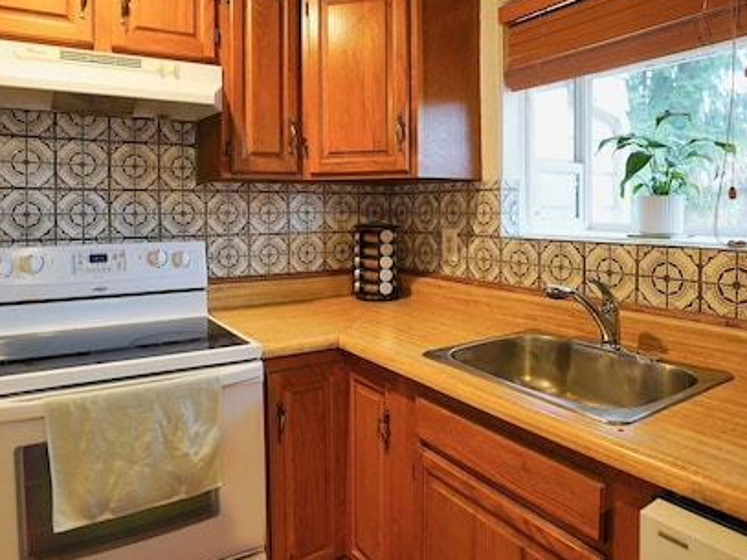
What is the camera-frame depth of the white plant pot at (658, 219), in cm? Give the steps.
Opposite edges: (637, 216), (685, 216)
True span across the line of sight ≈ 13.4 cm
Span in pixels = 685 - 637 = 48 px
Focal length ≈ 540 px
Distance from the camera = focal length · true span / span in pixels = 540 · 13.4 / 48 = 150.8 cm
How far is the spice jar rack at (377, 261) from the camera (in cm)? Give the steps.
Opposite edges: (373, 222), (376, 300)
True span across the line of sight ≈ 32.1 cm
Span in pixels = √((376 - 373)² + (300 - 222)²) = 78 px
Distance from the camera = focal length · true span / span in pixels = 540 · 32.1 / 78 = 222.2 cm
